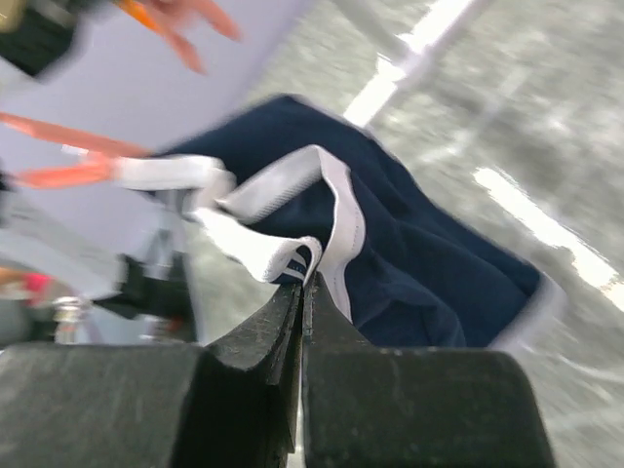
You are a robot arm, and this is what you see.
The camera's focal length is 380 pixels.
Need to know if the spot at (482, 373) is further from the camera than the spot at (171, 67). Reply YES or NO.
NO.
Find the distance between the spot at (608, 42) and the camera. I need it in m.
Approximately 0.314 metres.
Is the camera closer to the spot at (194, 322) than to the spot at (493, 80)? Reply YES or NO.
NO.
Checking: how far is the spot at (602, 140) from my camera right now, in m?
Approximately 0.296 metres.
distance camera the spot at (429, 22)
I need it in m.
Approximately 0.431 metres.
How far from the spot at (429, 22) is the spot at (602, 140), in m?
Approximately 0.235 metres.
